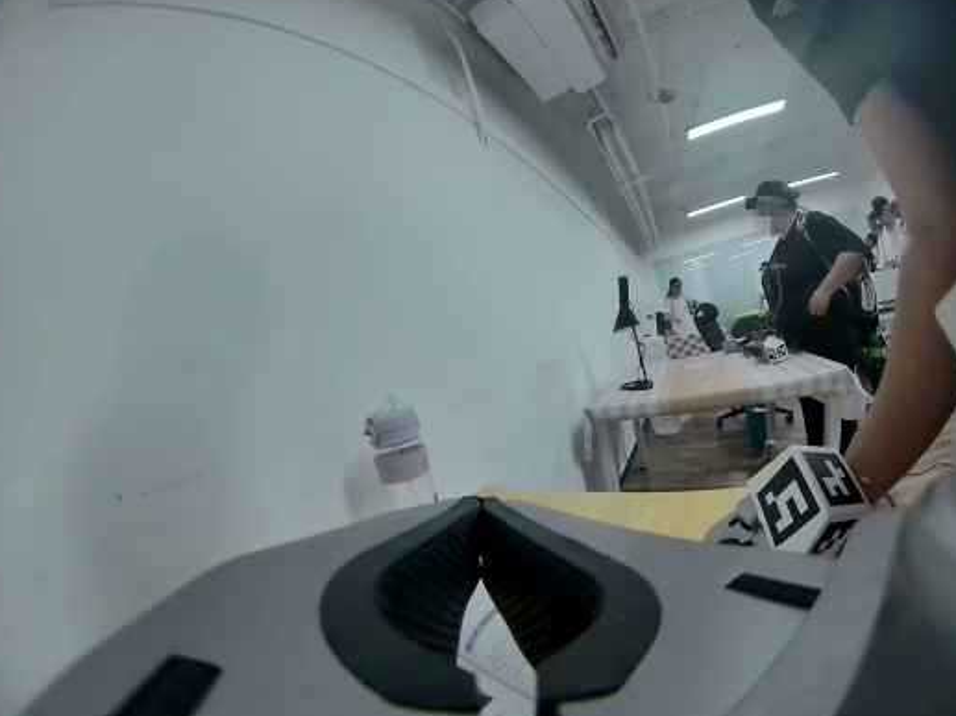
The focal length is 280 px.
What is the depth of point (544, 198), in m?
1.573
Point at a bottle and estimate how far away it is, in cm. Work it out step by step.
Pixel: (392, 430)
Edges: (374, 460), (424, 446)
Size in the image = sqrt((424 - 374)^2 + (460 - 446)^2) = 52 px
Actual size ≈ 7.8 cm
Distance from the camera = focal length * actual size / size in the image = 280 * 7.8 / 52 = 42.0 cm
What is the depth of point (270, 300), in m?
0.416
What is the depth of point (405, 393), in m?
0.598
